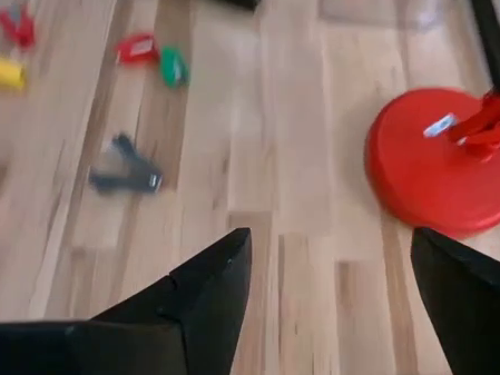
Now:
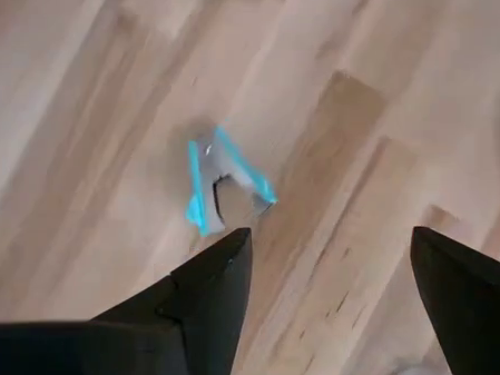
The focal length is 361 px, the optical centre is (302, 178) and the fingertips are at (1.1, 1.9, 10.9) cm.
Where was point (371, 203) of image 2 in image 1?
[294, 283]
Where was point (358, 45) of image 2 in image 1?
[234, 188]
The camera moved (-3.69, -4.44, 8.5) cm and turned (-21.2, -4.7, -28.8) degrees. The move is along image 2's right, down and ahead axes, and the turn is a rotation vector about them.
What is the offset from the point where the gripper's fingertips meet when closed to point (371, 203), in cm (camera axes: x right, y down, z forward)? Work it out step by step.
Match in image 1: (294, 283)
Lens distortion: small
Without the rotation = (294, 283) rotated by (21.2, 4.7, 28.8) degrees = (307, 143)
Shift in x = 307 - 371 = -64 px
Pixels from centre = 307 - 302 = 5 px
Depth = (focal length · move right - pixels from centre · move ahead) / shift = (361 · (-3.69) - 5 · 8.5) / (-64) = (-1332.09 - 42.5) / (-64) = -1374.59 / (-64) = 21.5 cm
Right of the camera = (x - centre x) · depth / focal length = (371 - 302) · 21.5 / 361 = 4.1 cm
Down from the camera = (y - centre y) · depth / focal length = (203 - 178) · 21.5 / 361 = 1.5 cm
From the fingertips = (right, down, depth) - fingertips = (4.1, 1.5, 21.5) - (1.1, 1.9, 10.9) = (3.0, -0.4, 10.6) cm
Between the fingers? no
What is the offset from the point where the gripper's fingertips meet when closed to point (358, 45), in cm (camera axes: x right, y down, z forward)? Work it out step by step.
Match in image 1: (234, 188)
Lens distortion: small
Without the rotation = (234, 188) rotated by (21.2, 4.7, 28.8) degrees = (298, 26)
Shift in x = 298 - 358 = -60 px
Pixels from centre = 298 - 302 = -4 px
Depth = (focal length · move right - pixels from centre · move ahead) / shift = (361 · (-3.69) - (-4) · 8.5) / (-60) = (-1332.09 - (-34)) / (-60) = -1298.09 / (-60) = 21.6 cm
Right of the camera = (x - centre x) · depth / focal length = (358 - 302) · 21.6 / 361 = 3.4 cm
Down from the camera = (y - centre y) · depth / focal length = (45 - 178) · 21.6 / 361 = -8.0 cm
From the fingertips = (right, down, depth) - fingertips = (3.4, -8.0, 21.6) - (1.1, 1.9, 10.9) = (2.3, -9.9, 10.7) cm
Between the fingers? no
